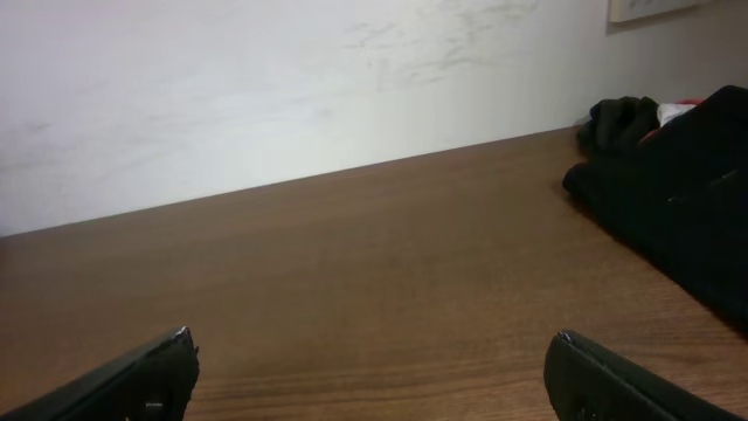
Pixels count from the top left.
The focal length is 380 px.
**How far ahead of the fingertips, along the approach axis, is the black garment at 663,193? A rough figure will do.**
around 10 inches

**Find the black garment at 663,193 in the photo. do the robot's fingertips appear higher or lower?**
lower

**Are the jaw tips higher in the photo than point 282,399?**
yes

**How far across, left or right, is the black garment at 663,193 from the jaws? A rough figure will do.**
right: 11 inches

